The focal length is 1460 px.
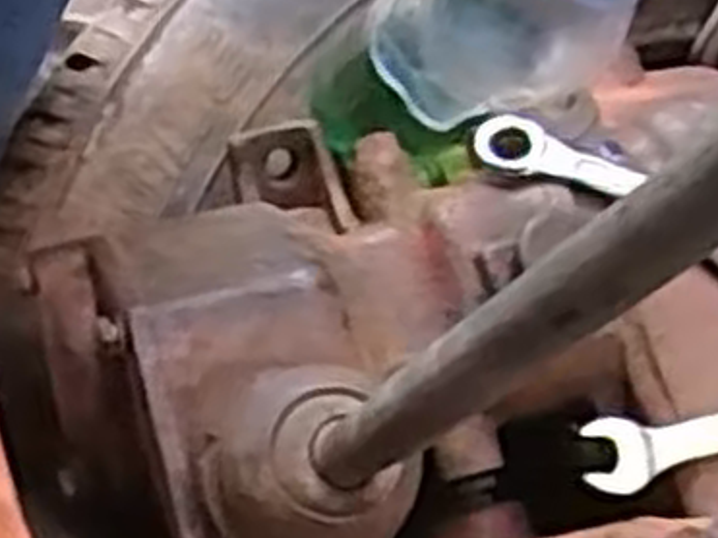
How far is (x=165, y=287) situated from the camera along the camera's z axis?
0.460 meters

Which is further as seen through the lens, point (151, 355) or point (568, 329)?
point (151, 355)

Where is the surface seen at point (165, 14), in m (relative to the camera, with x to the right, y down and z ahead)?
(-0.086, -0.112, 0.655)

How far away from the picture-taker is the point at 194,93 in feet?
2.110

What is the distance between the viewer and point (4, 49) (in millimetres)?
497

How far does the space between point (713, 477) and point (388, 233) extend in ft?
0.451

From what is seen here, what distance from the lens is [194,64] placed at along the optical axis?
64.9 cm

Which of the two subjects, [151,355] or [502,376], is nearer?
[502,376]

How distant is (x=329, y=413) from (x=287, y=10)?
0.297 metres

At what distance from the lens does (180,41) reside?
2.137 feet

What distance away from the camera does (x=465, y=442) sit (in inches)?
19.54

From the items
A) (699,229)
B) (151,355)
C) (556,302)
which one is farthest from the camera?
(151,355)

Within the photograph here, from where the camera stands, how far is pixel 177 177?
24.88 inches

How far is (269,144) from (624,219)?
0.392m

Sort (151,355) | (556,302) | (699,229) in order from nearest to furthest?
(699,229) < (556,302) < (151,355)

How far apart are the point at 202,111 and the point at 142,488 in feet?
0.723

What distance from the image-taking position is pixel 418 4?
533 mm

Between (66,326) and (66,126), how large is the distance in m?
0.173

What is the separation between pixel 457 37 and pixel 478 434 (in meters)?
0.143

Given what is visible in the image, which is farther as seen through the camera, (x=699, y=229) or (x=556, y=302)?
(x=556, y=302)

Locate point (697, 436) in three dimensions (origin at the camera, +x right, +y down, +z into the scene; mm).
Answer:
(114, 56, 488)

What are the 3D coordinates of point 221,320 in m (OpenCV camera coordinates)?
(-0.042, 0.016, 0.449)

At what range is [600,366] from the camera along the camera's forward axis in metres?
0.506
